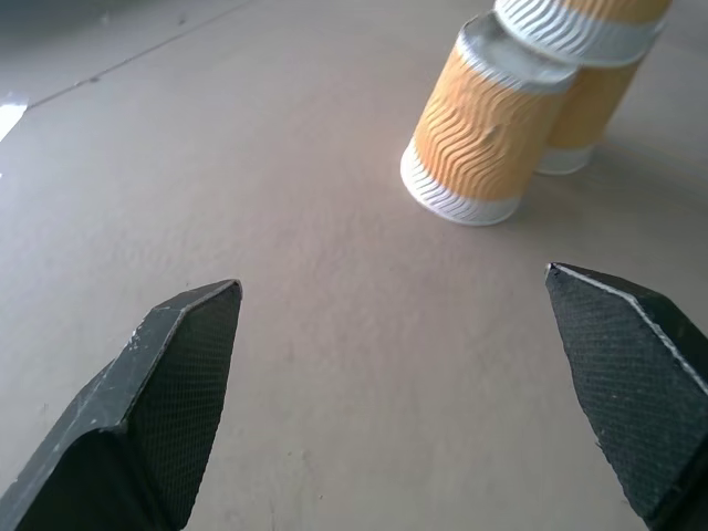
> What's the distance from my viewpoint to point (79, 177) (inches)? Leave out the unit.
9.1
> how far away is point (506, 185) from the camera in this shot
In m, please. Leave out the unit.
0.219
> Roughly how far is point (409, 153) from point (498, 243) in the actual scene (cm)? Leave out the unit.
7.0
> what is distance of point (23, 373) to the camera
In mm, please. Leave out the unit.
176
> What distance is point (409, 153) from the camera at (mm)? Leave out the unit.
246
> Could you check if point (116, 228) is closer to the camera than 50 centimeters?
yes
